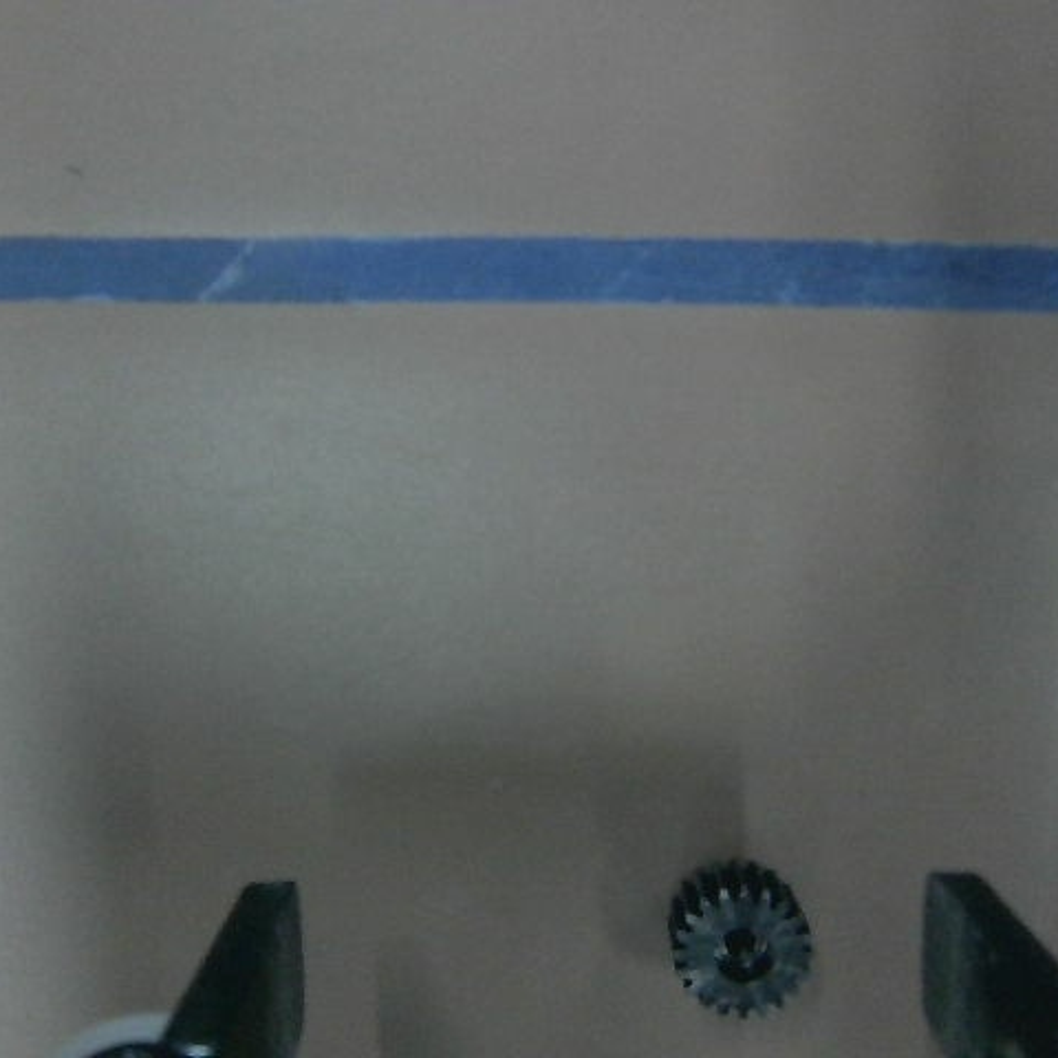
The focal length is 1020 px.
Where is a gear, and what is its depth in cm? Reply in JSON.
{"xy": [737, 926], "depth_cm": 16.4}
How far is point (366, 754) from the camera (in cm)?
17.0
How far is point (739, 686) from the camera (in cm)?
16.5
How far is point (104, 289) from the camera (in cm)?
16.3
